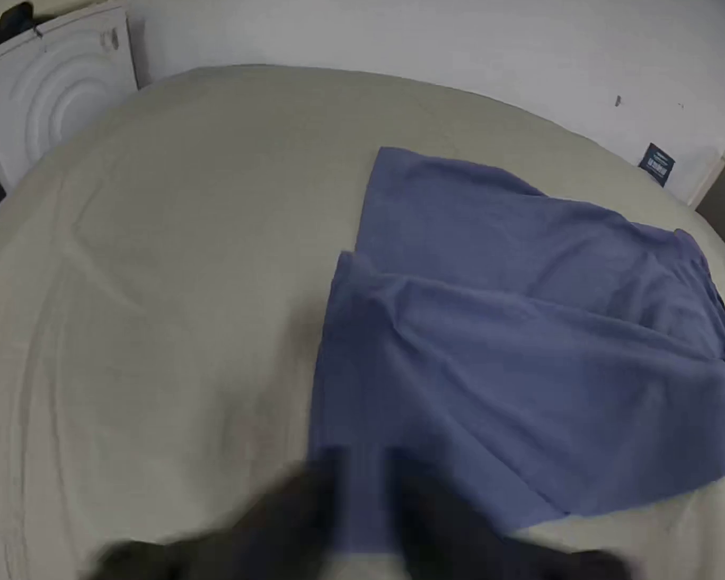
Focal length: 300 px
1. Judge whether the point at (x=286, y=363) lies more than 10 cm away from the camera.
yep
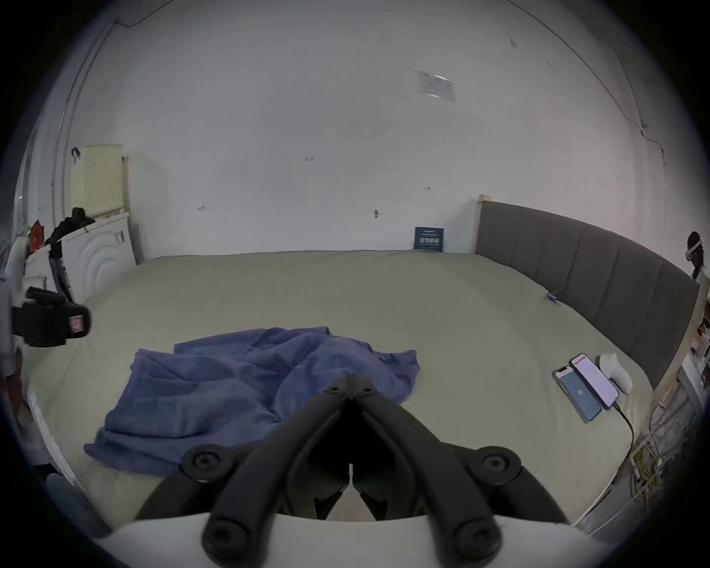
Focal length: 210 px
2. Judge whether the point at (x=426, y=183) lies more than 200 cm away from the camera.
nope
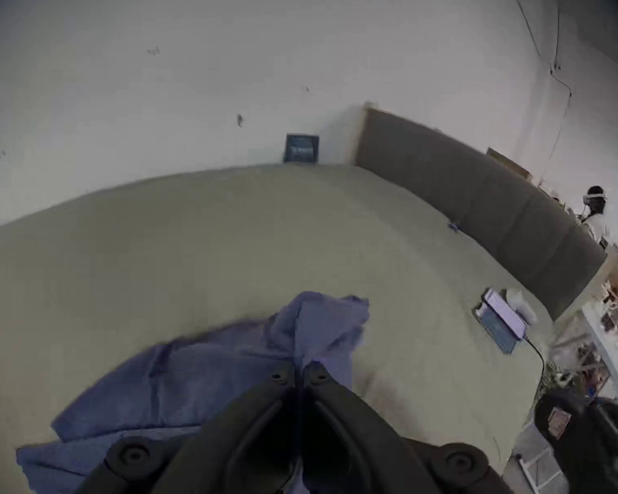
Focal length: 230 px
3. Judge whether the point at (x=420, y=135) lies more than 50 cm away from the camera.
yep
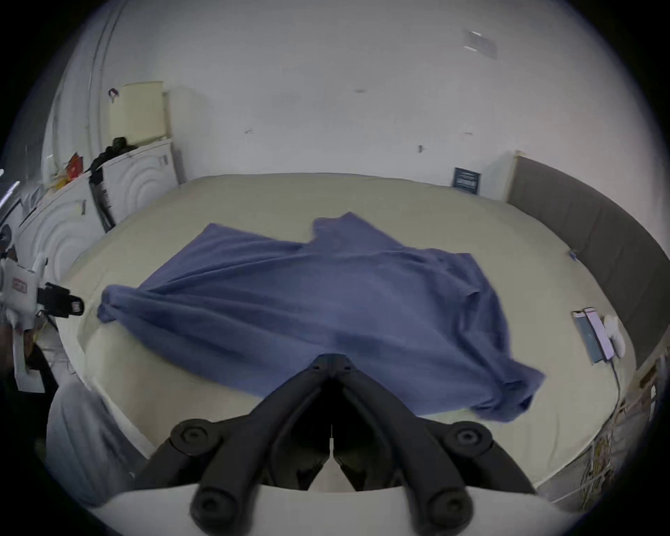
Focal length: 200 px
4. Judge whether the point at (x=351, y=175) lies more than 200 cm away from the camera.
nope
